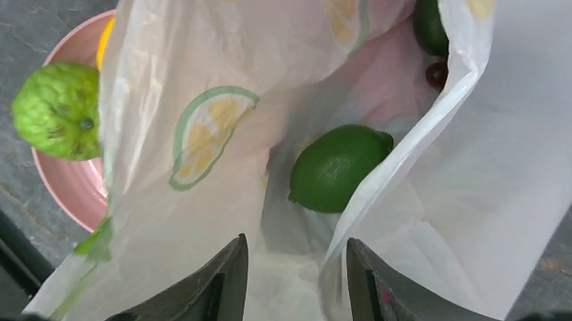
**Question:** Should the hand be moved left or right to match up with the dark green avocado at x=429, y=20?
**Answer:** Right.

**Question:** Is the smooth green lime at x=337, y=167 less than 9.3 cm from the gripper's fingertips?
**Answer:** Nope.

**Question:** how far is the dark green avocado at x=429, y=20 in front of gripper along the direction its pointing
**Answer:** 20 cm.

